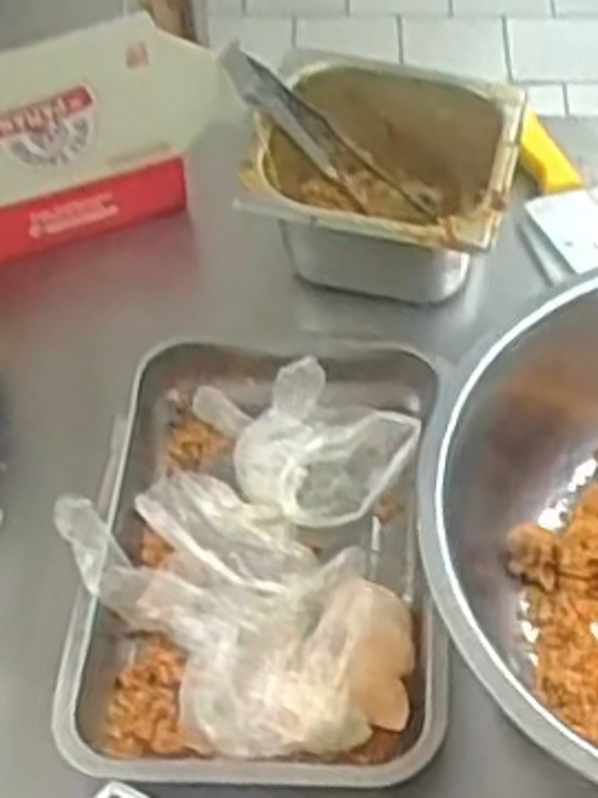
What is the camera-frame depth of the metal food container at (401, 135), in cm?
86.9
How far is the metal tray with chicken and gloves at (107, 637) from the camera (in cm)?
74.6
